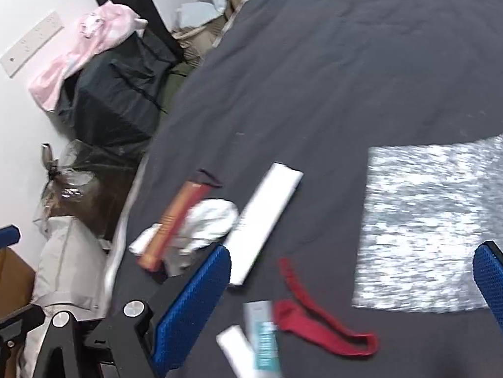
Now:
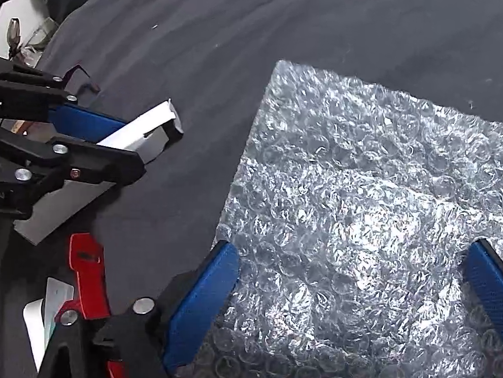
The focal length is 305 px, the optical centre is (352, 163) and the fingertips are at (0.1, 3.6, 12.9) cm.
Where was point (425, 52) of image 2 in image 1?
[434, 107]
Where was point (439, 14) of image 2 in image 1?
[432, 79]
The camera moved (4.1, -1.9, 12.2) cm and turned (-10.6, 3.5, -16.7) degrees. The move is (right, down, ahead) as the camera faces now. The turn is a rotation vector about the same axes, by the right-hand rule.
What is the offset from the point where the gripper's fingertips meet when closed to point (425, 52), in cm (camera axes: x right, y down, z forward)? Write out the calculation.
Match in image 1: (434, 107)
Lens distortion: too large to triangulate
Depth by eye: about 17.0 cm
Right of the camera: about 4.4 cm
Down from the camera: about -6.7 cm
From the fingertips = (right, down, depth) - fingertips = (4.4, -6.7, 17.0) - (0.1, 3.6, 12.9) = (4.3, -10.3, 4.1) cm
If I closed now, would that point be between the fingertips? no
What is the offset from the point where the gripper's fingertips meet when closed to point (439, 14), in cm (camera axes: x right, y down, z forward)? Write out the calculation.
Match in image 1: (432, 79)
Lens distortion: too large to triangulate
Depth by eye: about 19.4 cm
Right of the camera: about 6.3 cm
Down from the camera: about -10.8 cm
From the fingertips = (right, down, depth) - fingertips = (6.3, -10.8, 19.4) - (0.1, 3.6, 12.9) = (6.2, -14.4, 6.5) cm
If I closed now, would that point be between the fingertips? no
